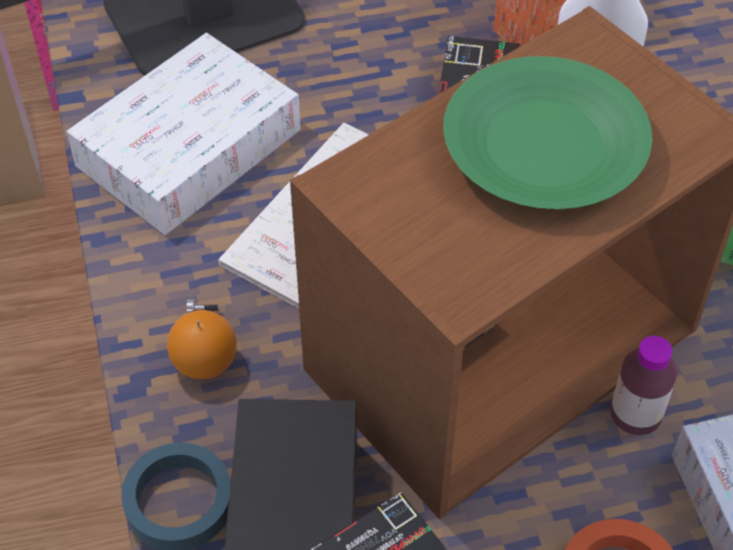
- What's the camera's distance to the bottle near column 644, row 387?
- ~4.1 feet
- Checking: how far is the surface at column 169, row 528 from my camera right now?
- ~4.0 feet
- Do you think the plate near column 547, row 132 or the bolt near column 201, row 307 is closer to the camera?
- The plate
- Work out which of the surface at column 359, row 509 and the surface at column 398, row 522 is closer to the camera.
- The surface at column 398, row 522
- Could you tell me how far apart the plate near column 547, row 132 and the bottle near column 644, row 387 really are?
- ~0.9 feet
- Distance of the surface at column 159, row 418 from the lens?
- ~4.3 feet
